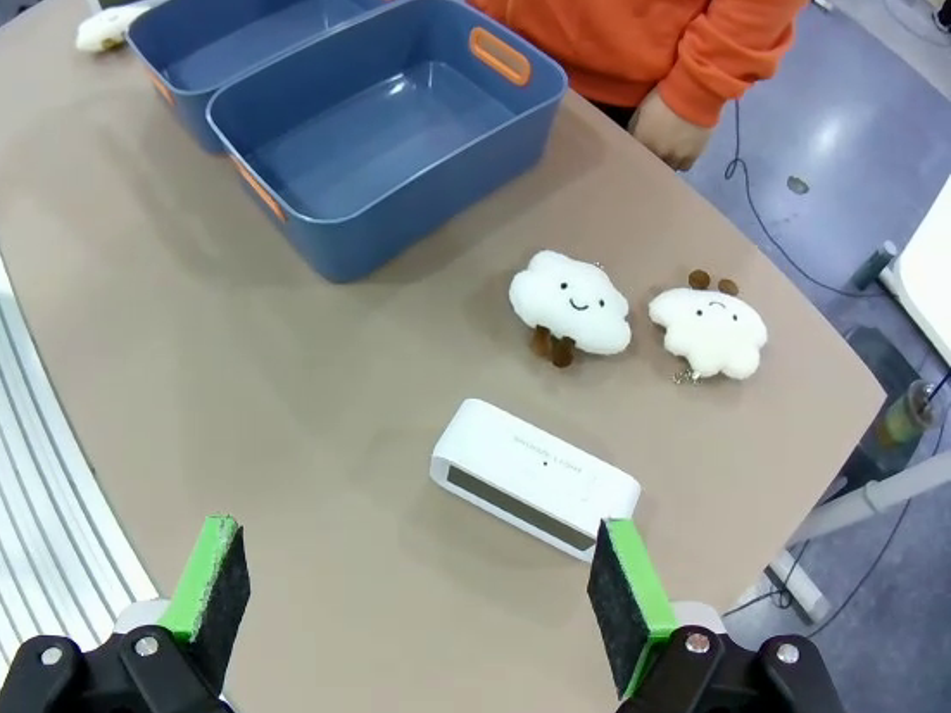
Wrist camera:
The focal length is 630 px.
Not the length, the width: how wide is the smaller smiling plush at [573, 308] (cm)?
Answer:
7.3cm
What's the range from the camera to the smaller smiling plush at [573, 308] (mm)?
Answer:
460mm
